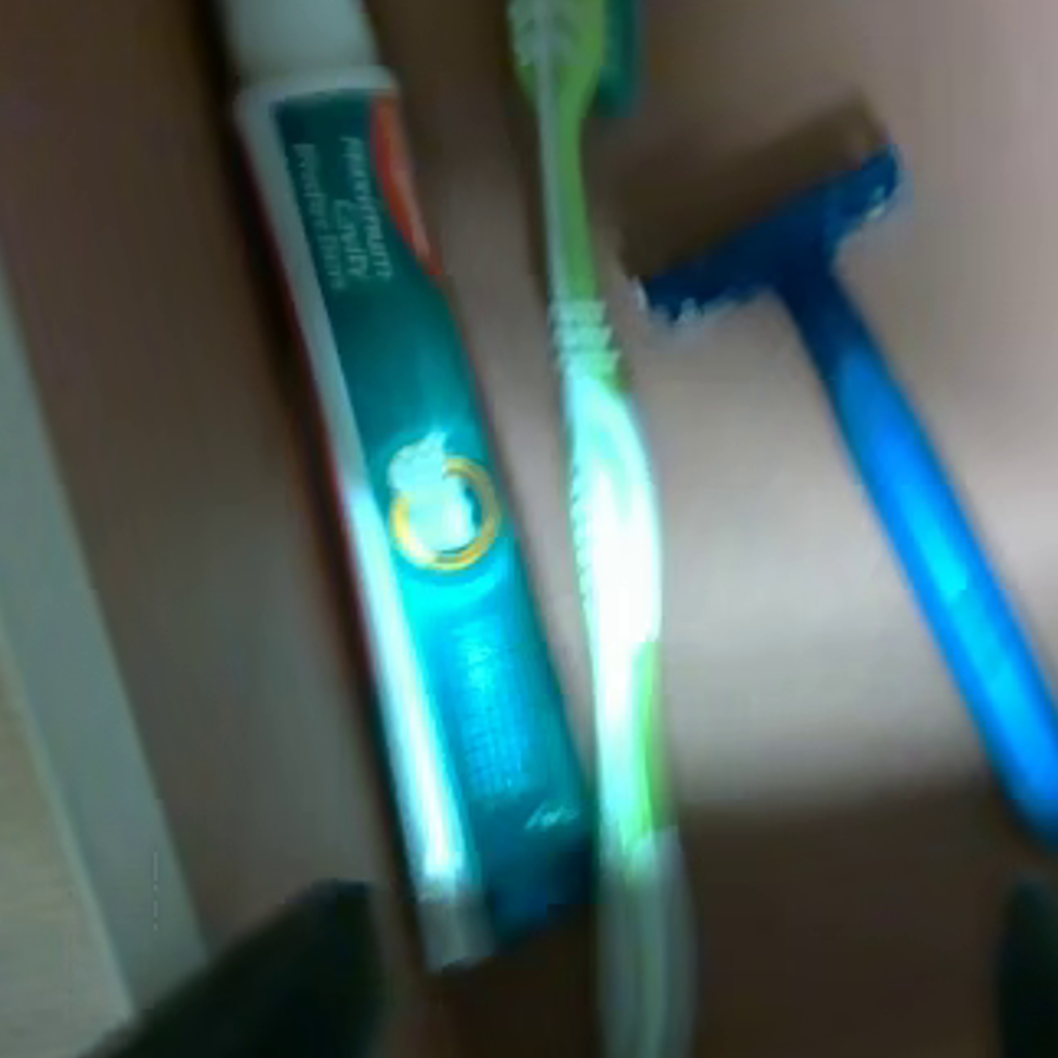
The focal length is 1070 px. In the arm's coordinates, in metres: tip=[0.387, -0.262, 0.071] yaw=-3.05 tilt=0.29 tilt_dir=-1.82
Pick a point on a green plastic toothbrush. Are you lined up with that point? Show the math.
Green plastic toothbrush: at (633, 732)
Going straight down, the gripper lands at: (607, 693)
Gap right in the image: about 0.004 m
Gap up in the image: about -0.006 m
Image right, in the arm's axes = (cos(yaw), sin(yaw)) = (cos(-3.05), sin(-3.05)) = (-0.996, -0.091)
Image up, in the arm's axes = (-sin(yaw), cos(yaw)) = (0.091, -0.996)
Move = gap right * image right + gap up * image up = 0.004 * (-0.996, -0.091) + (-0.006) * (0.091, -0.996) = (-0.005, 0.006) m
Target = tip + move = (0.387, -0.262) + (-0.005, 0.006) = (0.382, -0.256) m
Length of the move = sqrt((-0.005)^2 + 0.006^2) = 0.008 m
Lined up (within 0.02 m)? 0.008 < 0.02, so yes
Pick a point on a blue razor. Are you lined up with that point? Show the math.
Blue razor: at (771, 257)
Going straight down, the gripper lands at: (607, 693)
Gap right in the image: about 0.024 m
Gap up in the image: about 0.066 m
Image right, in the arm's axes = (cos(yaw), sin(yaw)) = (cos(-3.05), sin(-3.05)) = (-0.996, -0.091)
Image up, in the arm's axes = (-sin(yaw), cos(yaw)) = (0.091, -0.996)
Move = gap right * image right + gap up * image up = 0.024 * (-0.996, -0.091) + 0.066 * (0.091, -0.996) = (-0.018, -0.068) m
Target = tip + move = (0.387, -0.262) + (-0.018, -0.068) = (0.369, -0.330) m
Length of the move = sqrt((-0.018)^2 + (-0.068)^2) = 0.070 m
Lined up (within 0.02 m)? 0.070 >= 0.02, so no
